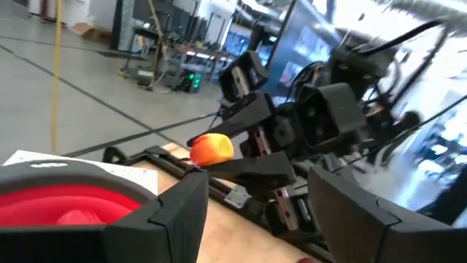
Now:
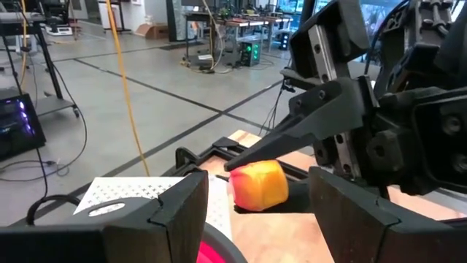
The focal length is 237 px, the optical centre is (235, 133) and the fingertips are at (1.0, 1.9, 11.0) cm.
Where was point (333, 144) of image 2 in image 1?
[254, 139]
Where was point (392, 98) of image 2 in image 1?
[284, 106]
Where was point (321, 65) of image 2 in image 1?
[241, 90]
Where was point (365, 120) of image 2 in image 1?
[271, 115]
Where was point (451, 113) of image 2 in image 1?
[311, 105]
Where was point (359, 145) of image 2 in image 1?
[269, 134]
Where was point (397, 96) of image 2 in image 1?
[286, 105]
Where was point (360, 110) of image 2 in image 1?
[267, 109]
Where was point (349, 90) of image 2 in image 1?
[260, 97]
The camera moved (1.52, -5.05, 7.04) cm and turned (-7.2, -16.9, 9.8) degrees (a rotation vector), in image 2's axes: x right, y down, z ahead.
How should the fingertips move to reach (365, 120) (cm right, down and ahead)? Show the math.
In image 1: (271, 115)
Lens distortion: small
Corrected for the turn = (271, 115) rotated by (7.2, 16.9, -9.8) degrees = (343, 68)
Disparity in y = 68 - 120 = -52 px
Pixels from centre = 68 - 133 = -65 px
Depth = (focal length * move down - pixels from centre * move ahead) / disparity = (237 * (-5.05) - (-65) * 7.04) / (-52) = (-1196.85 - (-457.6)) / (-52) = -739.25 / (-52) = 14.2 cm
Right of the camera ≈ 7.9 cm
Down from the camera ≈ -0.8 cm
From the fingertips = (right, down, depth) - fingertips = (7.9, -0.8, 14.2) - (1.0, 1.9, 11.0) = (6.9, -2.7, 3.2) cm
Between the fingers? no
